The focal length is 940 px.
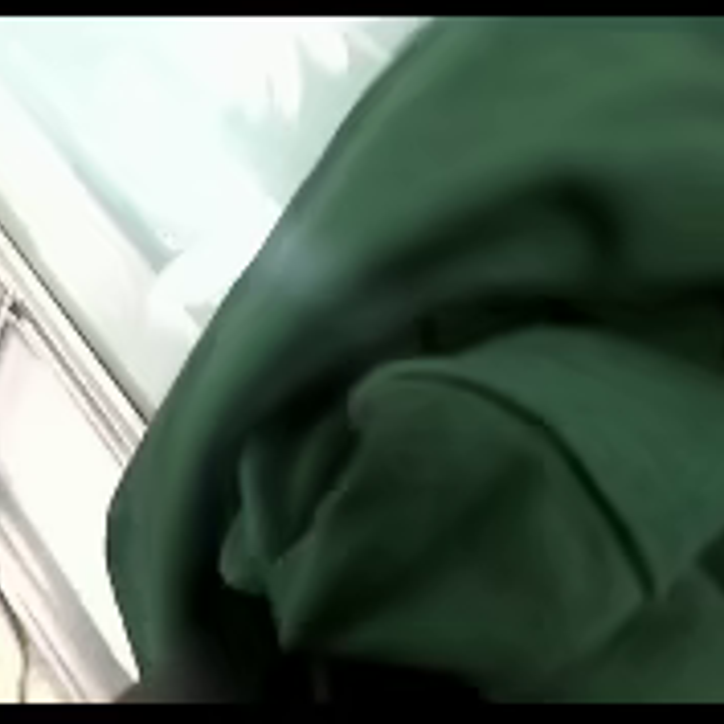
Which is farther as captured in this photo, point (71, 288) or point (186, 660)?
point (71, 288)

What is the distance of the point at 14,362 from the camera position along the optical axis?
0.486m

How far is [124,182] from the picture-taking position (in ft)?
1.306

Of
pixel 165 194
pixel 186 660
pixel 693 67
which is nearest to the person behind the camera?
pixel 186 660

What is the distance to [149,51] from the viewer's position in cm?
37.4

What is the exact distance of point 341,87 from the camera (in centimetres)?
31.6

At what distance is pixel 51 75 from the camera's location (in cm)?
41.8

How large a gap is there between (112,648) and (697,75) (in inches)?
15.25

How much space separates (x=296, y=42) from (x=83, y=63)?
4.89 inches

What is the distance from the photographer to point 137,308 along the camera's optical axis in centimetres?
40.8

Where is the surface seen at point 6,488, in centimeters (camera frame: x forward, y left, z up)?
(52.0, 20.4, -7.2)

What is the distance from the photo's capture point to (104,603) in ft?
1.557

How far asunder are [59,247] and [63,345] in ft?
0.158

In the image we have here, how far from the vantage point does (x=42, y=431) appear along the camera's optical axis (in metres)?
0.481

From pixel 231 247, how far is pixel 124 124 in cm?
7.9

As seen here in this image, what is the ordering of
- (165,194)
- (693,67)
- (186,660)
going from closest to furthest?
(186,660) → (693,67) → (165,194)

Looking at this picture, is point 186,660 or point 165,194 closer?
point 186,660

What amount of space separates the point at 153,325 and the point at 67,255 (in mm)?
67

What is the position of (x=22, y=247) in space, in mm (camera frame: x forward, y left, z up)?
(459, 169, 57)

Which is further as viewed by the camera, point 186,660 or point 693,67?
point 693,67

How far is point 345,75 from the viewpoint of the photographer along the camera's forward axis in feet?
1.032

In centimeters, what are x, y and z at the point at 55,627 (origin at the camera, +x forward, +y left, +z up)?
(51.5, 17.4, -15.1)

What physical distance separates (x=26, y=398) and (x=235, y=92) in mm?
224
